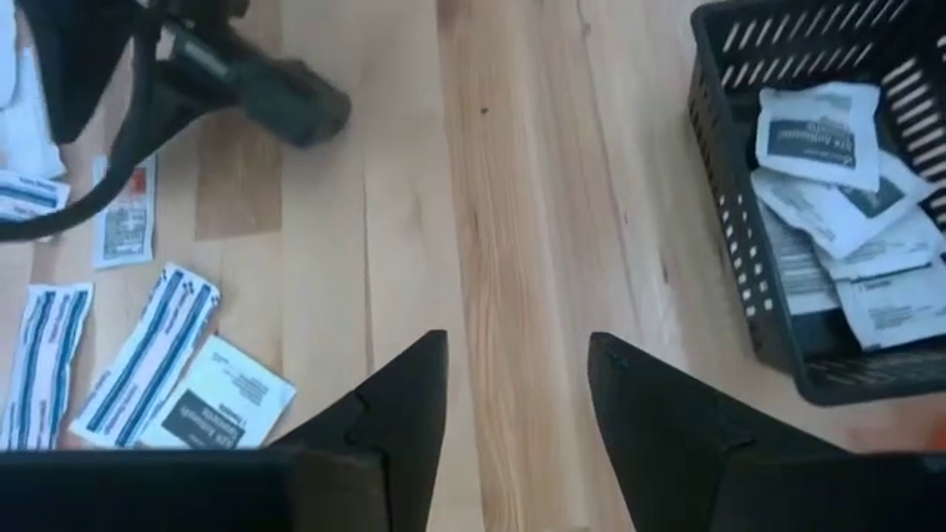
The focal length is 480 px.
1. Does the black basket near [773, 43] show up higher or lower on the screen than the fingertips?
Higher
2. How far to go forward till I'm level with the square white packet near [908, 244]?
3.7 inches
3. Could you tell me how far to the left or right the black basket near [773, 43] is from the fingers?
4.6 inches to the right
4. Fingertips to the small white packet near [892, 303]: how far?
7.3 inches
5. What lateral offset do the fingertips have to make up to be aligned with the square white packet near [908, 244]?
6.7 inches to the right
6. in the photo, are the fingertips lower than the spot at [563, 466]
No
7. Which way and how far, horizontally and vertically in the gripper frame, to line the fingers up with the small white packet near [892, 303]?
6.4 inches to the right, 1.1 inches down
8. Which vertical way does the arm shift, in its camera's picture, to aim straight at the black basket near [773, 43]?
Up
